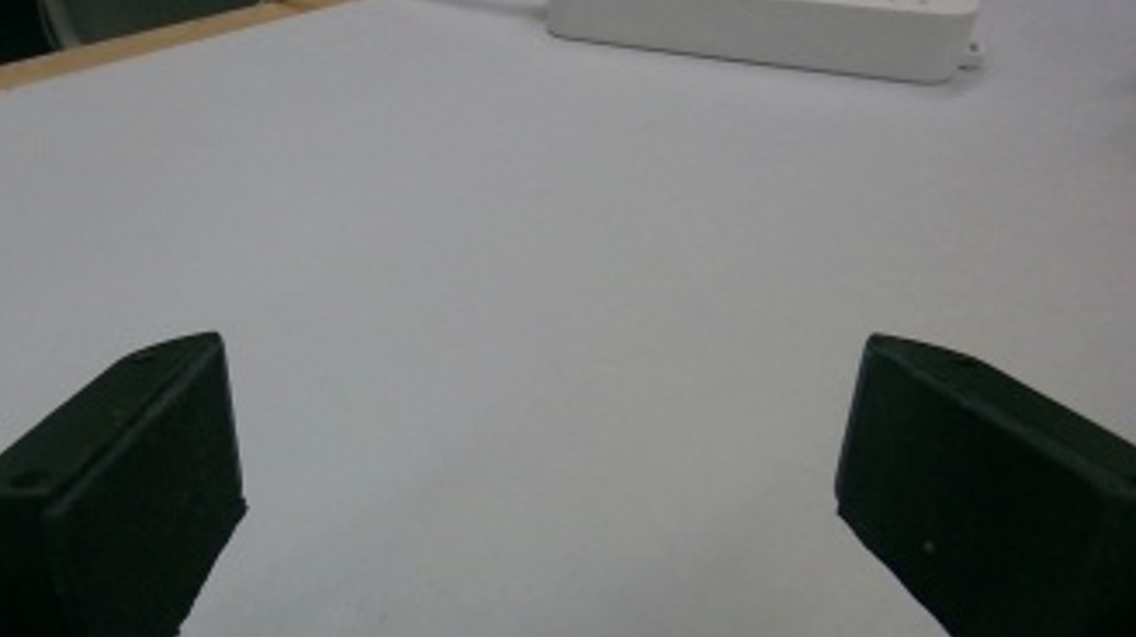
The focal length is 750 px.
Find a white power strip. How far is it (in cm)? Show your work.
Location: (874, 36)
Endpoints: (559, 38), (968, 38)
Apparent size = 968 - 559 = 409 px
Real size: about 19.4 cm
Depth = focal length * real size / apparent size = 750 * 19.4 / 409 = 35.6 cm
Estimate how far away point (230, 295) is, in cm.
25.1
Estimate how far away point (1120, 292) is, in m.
0.24
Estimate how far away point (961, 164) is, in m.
0.30
